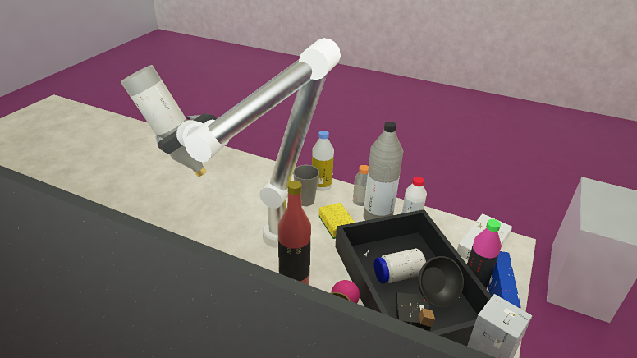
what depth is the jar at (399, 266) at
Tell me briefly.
About 114.8 centimeters.
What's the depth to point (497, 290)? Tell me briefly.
It's roughly 109.6 centimeters from the lens.
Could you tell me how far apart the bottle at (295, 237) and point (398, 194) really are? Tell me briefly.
approx 191.5 centimeters
